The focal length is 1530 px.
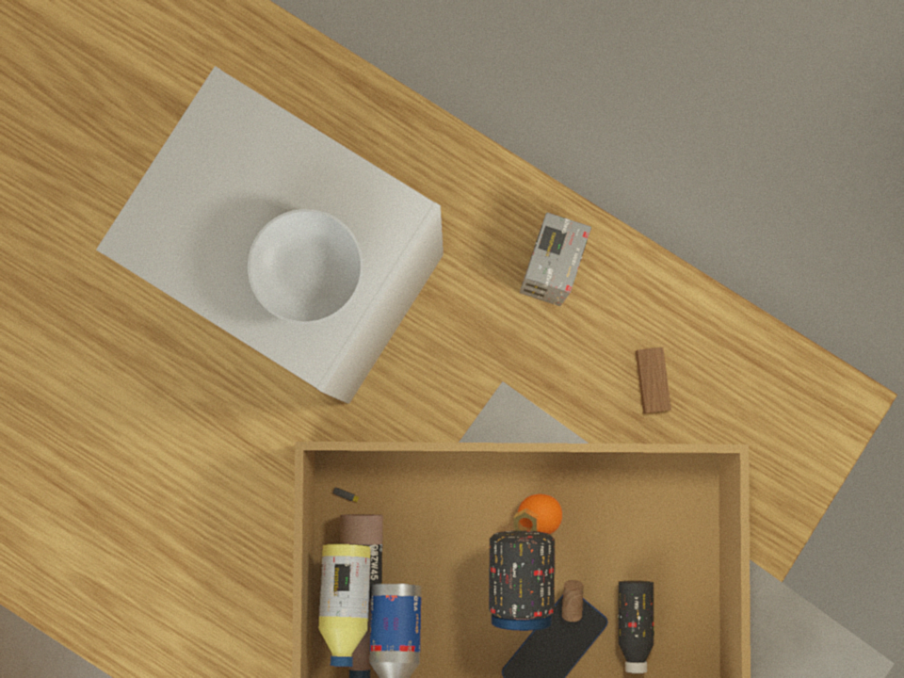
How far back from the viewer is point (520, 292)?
86.50 inches

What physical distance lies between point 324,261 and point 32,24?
765 millimetres

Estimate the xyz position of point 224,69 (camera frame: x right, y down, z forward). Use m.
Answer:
(-0.332, -0.394, 2.239)

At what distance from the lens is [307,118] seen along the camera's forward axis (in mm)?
2233

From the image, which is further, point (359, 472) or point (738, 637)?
point (359, 472)

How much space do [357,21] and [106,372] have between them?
1.130m

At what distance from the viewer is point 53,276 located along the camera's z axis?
7.274ft

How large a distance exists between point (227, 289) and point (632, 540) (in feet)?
2.446

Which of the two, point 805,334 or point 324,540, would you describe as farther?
point 805,334

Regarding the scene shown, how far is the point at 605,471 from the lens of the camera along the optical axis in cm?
219.0

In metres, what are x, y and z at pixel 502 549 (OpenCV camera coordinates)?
(0.067, 0.280, 2.034)

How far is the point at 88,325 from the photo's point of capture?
7.257 ft

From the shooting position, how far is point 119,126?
2.233 metres

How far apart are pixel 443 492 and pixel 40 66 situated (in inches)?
33.67

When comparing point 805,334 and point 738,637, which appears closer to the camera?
point 738,637

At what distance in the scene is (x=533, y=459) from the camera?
2.191 meters

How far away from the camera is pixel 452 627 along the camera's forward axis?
2174mm

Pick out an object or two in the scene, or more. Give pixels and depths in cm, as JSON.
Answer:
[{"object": "bowl", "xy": [305, 266], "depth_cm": 176.6}, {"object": "nut", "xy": [528, 515], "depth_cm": 210.6}]
